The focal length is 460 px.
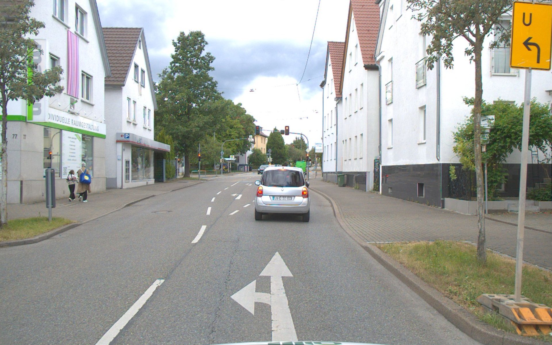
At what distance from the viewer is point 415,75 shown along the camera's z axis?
19.7 meters

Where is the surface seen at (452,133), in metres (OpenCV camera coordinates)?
(6.21, -1.24, 16.79)

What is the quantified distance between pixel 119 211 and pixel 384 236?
36.2 feet

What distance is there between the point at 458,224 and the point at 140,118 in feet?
93.1

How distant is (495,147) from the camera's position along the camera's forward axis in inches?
570

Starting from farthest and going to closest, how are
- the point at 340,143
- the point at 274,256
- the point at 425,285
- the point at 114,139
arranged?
the point at 340,143
the point at 114,139
the point at 274,256
the point at 425,285

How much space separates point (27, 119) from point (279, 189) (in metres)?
11.3

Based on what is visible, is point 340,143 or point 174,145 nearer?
point 340,143

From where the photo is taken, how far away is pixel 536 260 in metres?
7.62

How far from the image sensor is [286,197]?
1314 centimetres

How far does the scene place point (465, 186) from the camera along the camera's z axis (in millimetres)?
16749

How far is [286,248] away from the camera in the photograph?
9.00 meters

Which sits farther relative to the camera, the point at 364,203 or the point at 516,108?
the point at 364,203

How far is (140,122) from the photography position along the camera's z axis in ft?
117

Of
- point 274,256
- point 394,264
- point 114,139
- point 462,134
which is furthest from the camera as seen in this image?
point 114,139

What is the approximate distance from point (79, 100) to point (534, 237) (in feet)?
69.7

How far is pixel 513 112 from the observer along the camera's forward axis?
47.9 feet

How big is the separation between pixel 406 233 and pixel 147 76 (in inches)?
1224

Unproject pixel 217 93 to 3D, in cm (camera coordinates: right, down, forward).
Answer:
(-863, -993, 6347)

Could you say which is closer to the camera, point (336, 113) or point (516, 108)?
point (516, 108)

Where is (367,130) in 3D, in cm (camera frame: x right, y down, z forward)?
(529, -230, 2816)

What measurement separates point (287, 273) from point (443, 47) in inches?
173

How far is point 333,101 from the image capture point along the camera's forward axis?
4309cm
